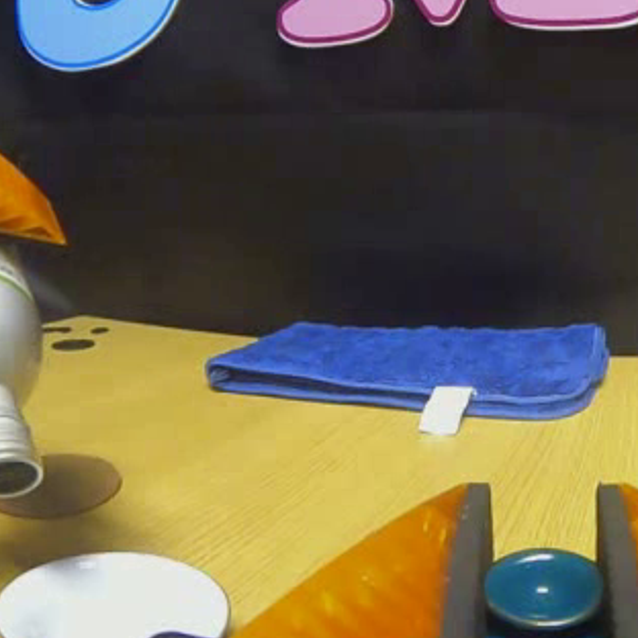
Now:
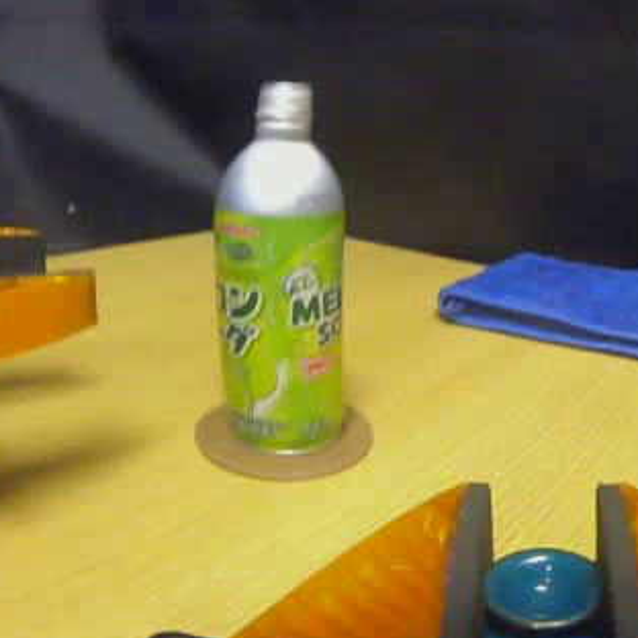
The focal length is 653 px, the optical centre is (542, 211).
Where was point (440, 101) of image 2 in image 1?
[199, 184]
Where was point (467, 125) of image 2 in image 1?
[224, 205]
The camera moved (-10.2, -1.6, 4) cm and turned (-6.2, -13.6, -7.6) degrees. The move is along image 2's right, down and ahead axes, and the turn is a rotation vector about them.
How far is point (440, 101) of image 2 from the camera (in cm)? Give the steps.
Same point in image 1: (199, 184)
Lens distortion: too large to triangulate
Estimated depth ≈ 70.5 cm
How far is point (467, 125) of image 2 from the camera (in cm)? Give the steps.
Same point in image 1: (224, 205)
Lens distortion: too large to triangulate
Estimated depth ≈ 70.5 cm
